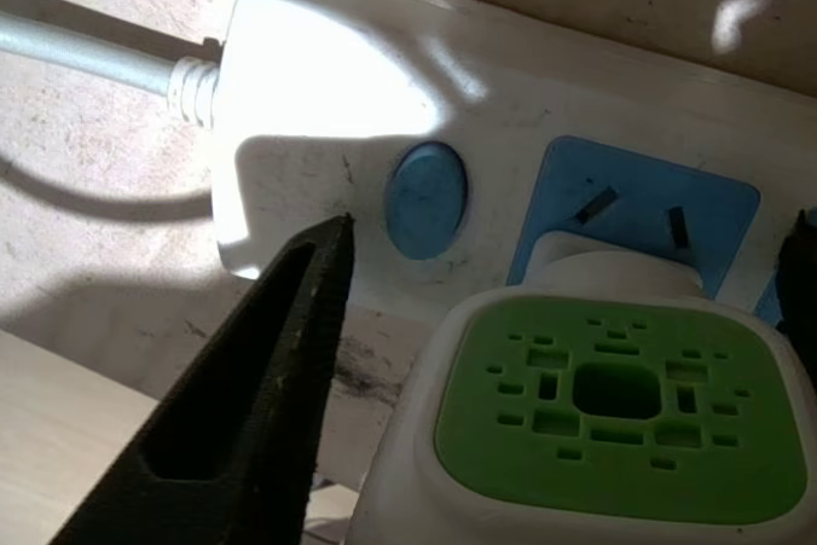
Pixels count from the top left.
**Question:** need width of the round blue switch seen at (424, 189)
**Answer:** 0.5 in

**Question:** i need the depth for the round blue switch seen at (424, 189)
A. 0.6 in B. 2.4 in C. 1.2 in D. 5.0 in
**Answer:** D

